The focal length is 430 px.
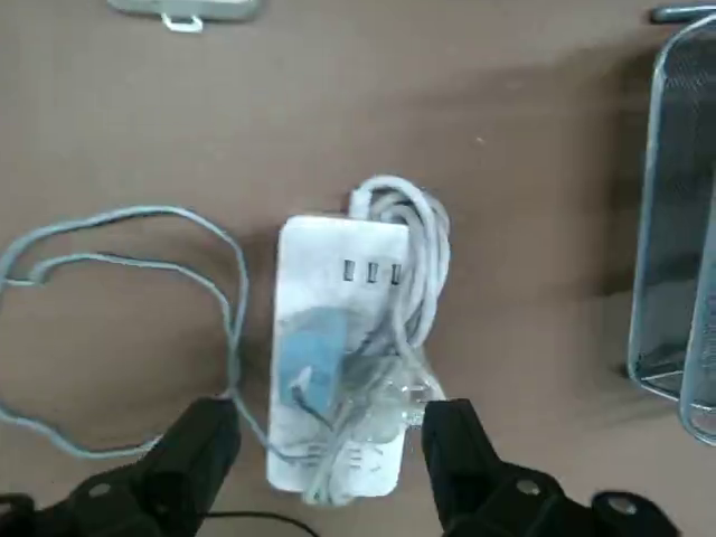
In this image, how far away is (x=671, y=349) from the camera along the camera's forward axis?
1.086ft

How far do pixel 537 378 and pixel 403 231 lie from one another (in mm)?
195

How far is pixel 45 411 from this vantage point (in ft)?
0.84

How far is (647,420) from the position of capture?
0.40 m

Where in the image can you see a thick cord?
(421,269)

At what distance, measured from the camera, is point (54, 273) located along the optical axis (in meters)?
0.24

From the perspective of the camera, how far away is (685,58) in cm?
26.3

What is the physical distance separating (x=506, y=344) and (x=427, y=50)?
8.55 inches

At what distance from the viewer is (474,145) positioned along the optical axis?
0.948 feet

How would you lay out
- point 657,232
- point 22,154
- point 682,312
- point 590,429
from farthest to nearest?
point 590,429 > point 682,312 > point 657,232 > point 22,154

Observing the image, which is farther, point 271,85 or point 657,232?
point 657,232

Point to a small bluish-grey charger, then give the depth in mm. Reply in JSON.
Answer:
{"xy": [308, 358], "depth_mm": 217}

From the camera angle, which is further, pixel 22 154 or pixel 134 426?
pixel 134 426

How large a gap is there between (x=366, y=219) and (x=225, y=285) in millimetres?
97

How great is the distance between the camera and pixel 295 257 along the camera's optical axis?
0.810 ft

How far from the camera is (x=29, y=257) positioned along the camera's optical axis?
0.24 m

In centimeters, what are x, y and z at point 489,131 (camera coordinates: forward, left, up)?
(28.9, -8.6, 9.5)

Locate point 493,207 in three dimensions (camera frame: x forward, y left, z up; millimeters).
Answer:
(304, -93, 46)

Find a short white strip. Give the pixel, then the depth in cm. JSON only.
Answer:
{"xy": [336, 358], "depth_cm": 22.6}

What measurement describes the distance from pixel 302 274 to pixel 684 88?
0.27 m
